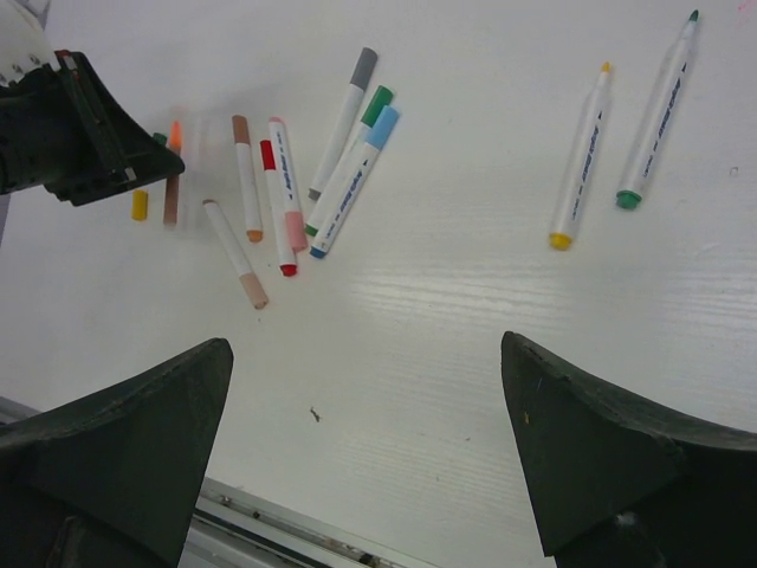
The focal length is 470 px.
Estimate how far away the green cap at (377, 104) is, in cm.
34.1
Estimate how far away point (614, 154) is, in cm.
26.4
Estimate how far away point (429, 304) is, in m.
0.306
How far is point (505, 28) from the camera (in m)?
0.309
